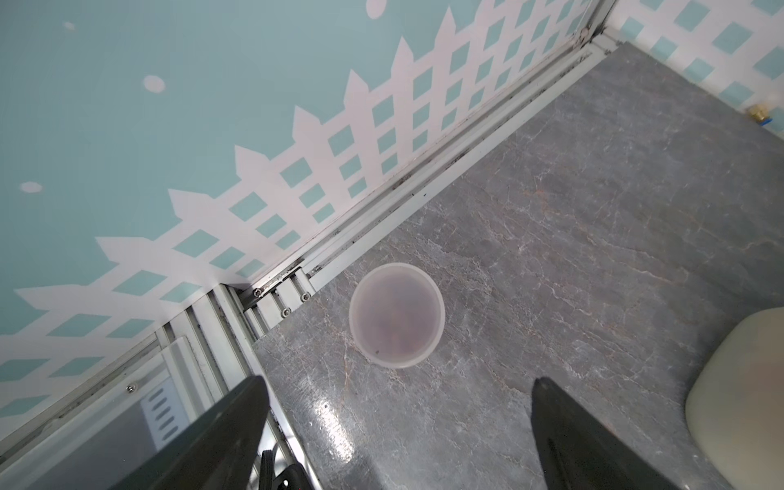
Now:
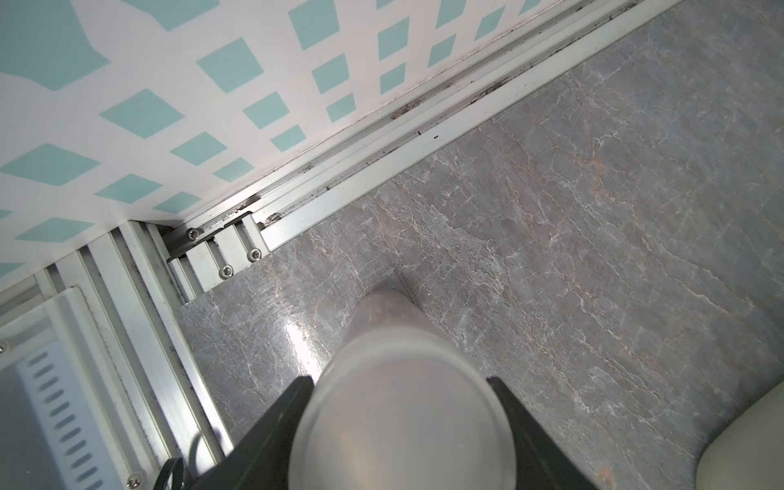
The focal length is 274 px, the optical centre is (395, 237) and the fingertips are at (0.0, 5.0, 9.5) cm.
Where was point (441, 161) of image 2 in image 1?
[430, 209]
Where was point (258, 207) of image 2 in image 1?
[304, 264]
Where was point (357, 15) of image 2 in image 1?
[365, 132]
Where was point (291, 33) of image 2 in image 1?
[328, 149]
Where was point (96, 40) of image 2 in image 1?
[238, 170]
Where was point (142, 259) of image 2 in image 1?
[229, 310]
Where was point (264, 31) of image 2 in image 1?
[315, 150]
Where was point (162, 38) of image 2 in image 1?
[266, 164]
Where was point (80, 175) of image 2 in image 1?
[207, 249]
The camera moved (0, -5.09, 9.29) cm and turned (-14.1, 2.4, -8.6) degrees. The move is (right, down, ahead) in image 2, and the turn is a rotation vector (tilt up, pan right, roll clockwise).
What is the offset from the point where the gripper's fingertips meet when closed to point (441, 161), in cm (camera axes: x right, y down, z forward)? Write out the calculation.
In image 1: (430, 209)
Lens distortion: small, but non-square pixels can throw off triangulation
Depth by eye: about 25.8 cm
Right of the camera: about 4.3 cm
Down from the camera: about -6.8 cm
From the fingertips = (right, down, depth) - fingertips = (4.3, -6.8, 25.8) - (0.0, 5.0, 9.5) = (4.3, -11.8, 16.3) cm
Between the fingers? no
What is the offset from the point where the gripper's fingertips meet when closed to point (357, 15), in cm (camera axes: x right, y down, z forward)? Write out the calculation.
In image 1: (365, 132)
Lens distortion: small
With the camera's turn undone = (365, 132) rotated by (14.1, -2.4, 8.6) degrees = (372, 39)
Parallax in y = 39 - 15 = 24 px
Pixels from centre = 39 - 237 = -198 px
Depth = (focal length * move down - pixels from centre * move ahead) / parallax = (274 * (-5.09) - (-198) * 9.29) / 24 = (-1394.66 - (-1839.42)) / 24 = 444.76 / 24 = 18.5 cm
Right of the camera: about -2.7 cm
Down from the camera: about -14.1 cm
From the fingertips = (right, down, depth) - fingertips = (-2.7, -14.1, 18.5) - (0.0, 5.0, 9.5) = (-2.7, -19.1, 9.0) cm
Between the fingers? no
